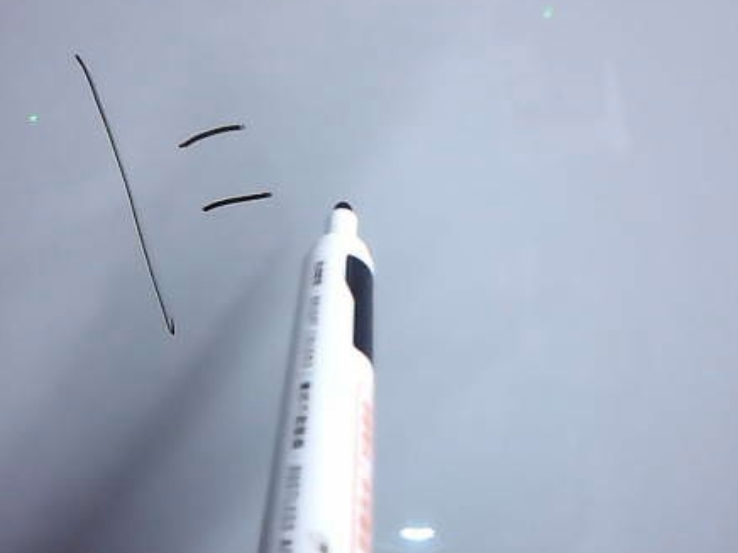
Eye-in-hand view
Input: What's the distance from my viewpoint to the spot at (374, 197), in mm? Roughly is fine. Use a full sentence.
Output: Along the camera's viewing axis, the spot at (374, 197) is 293 millimetres out.
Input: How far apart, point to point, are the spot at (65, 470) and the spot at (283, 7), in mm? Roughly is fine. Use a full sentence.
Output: The direct distance between the spot at (65, 470) and the spot at (283, 7) works out to 294 millimetres.
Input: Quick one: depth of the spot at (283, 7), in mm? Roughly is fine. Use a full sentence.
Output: The spot at (283, 7) lies at roughly 258 millimetres from the camera.
